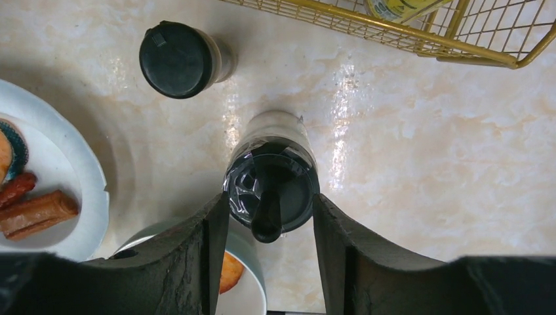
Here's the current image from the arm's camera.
If you stood in front of the camera facing into its lens, which hand would be on the side of the white ribbed-rim plate located at (54, 160): left or right?
Answer:
Right
If I flick the white ribbed-rim plate located at (54, 160) sideways toward whichever left-or-right border of the image is farthest, does it go left or right?
Answer:
Right
Which side of the glossy black cap located at (174, 52) do I nudge, left or right, so it ends up closer to the middle of the image?
Answer:
Left
